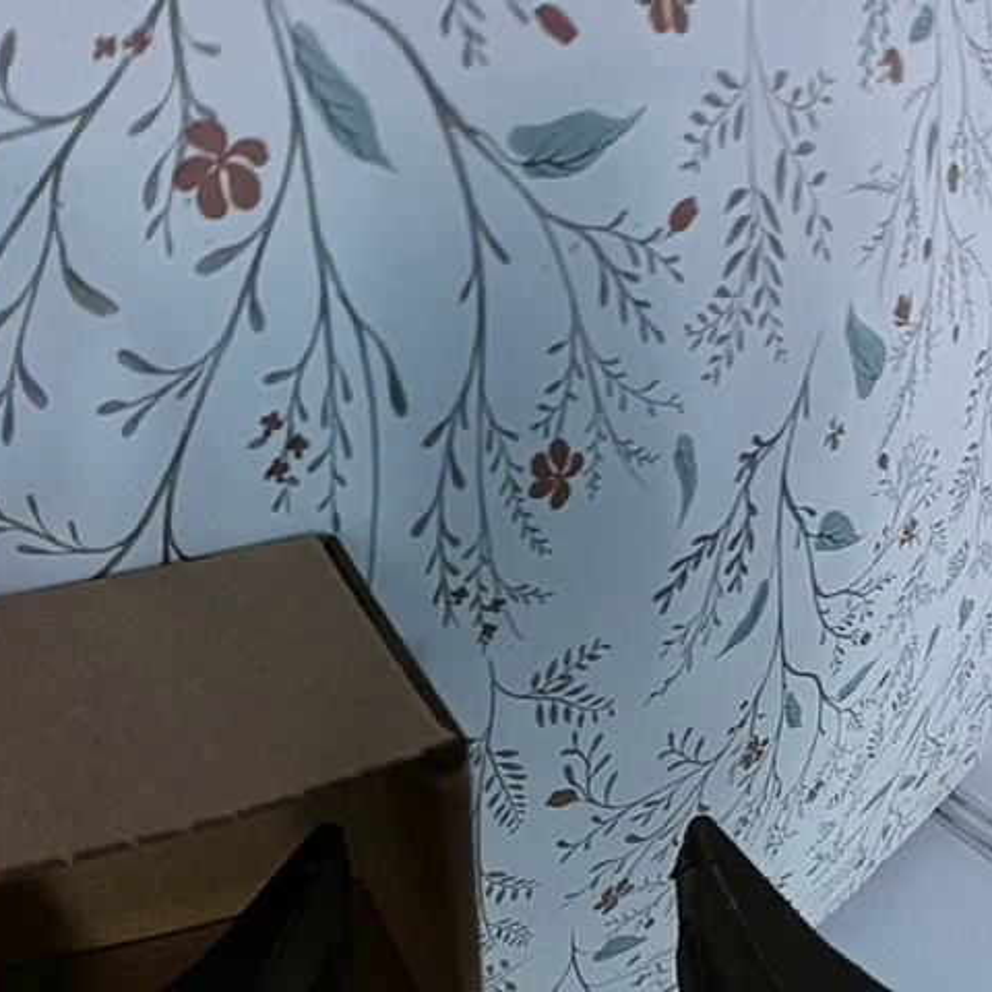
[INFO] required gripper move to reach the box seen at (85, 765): 5.5 cm to the left, 2.4 cm up, 0.9 cm back
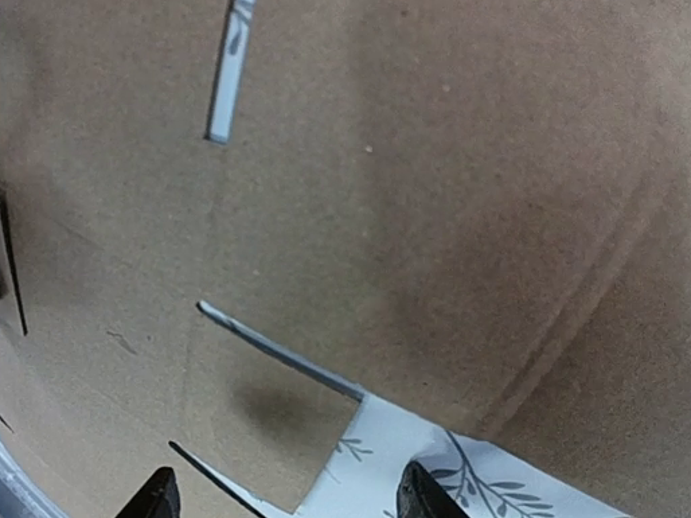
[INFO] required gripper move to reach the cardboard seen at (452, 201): 2.4 cm to the right, 6.7 cm up, 0.2 cm back
